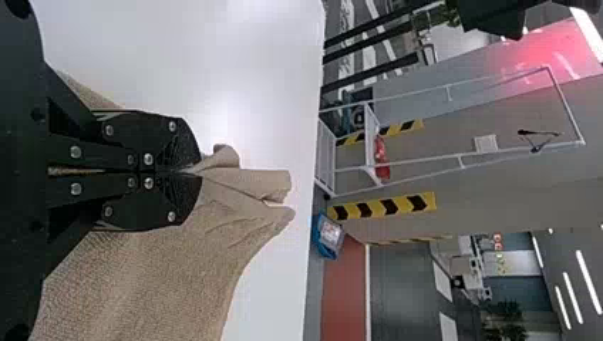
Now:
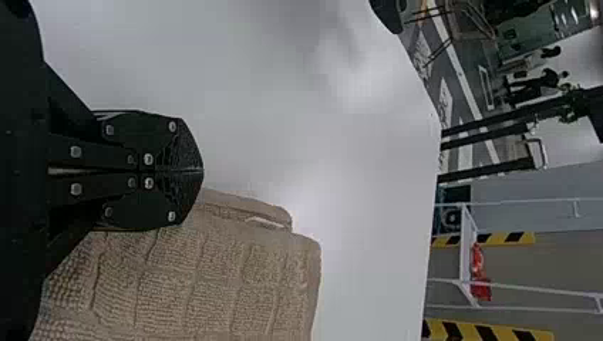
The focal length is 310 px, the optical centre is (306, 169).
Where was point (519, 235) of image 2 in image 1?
[410, 123]
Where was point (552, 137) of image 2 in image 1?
[443, 40]
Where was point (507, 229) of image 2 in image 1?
[400, 120]
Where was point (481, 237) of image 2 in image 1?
[383, 131]
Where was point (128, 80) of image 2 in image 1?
out of view
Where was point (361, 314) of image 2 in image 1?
[262, 145]
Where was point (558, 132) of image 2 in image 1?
[447, 36]
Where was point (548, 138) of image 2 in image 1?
[439, 42]
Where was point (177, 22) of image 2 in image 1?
out of view
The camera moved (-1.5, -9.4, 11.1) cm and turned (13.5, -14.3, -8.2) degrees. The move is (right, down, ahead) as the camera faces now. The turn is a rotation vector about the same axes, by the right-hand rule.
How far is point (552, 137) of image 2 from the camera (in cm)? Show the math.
In image 1: (443, 40)
Lens distortion: small
Without the rotation = (443, 40) rotated by (-13.5, 14.3, 8.2) degrees = (550, 134)
Shift in y = 134 - 137 = -3 px, too small to triangulate
Depth by eye: about 856.0 cm
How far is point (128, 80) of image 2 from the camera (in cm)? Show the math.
In image 1: out of view, so can't triangulate
Depth by eye: about 21.0 cm
